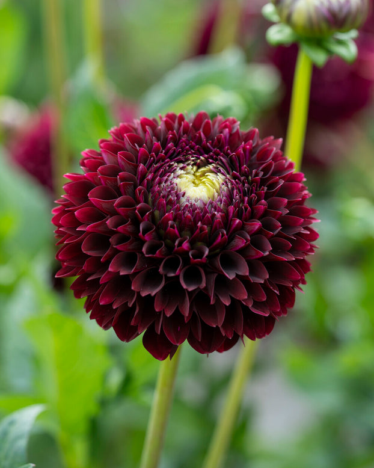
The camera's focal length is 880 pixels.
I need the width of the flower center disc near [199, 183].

0.6in

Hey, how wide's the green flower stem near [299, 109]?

0.3in

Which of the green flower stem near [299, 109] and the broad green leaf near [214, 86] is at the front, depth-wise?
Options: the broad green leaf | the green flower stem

the green flower stem

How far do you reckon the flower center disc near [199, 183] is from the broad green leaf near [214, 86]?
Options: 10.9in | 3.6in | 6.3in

6.3in

